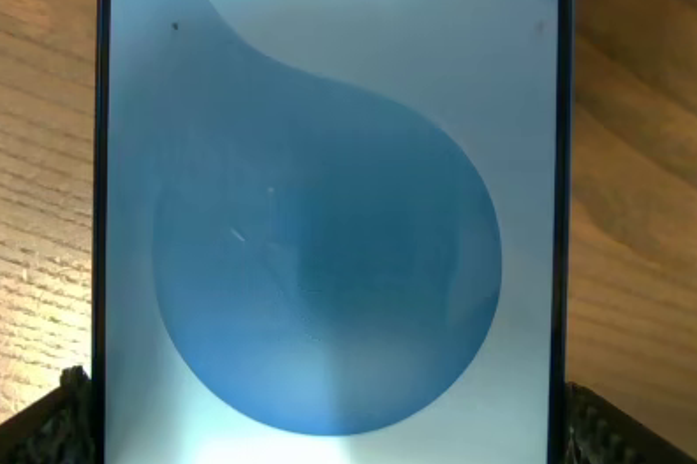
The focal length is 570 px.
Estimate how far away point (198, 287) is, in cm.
8.3
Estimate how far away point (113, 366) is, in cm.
8.5
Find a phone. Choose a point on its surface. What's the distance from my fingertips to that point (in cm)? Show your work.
Where the fingertips would meet: at (321, 422), depth: about 9.5 cm
Phone: at (335, 36), depth: about 7.8 cm
Forward = object depth - fingertip depth = 7.8 - 9.5 = -1.7 cm
Right of the fingertips: about 0.2 cm
Down from the fingertips: about -5.9 cm
Total distance = sqrt(forward^2 + right^2 + down^2) = sqrt((-1.7)^2 + 0.2^2 + (-5.9)^2) = 6.1 cm
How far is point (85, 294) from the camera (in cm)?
13.2
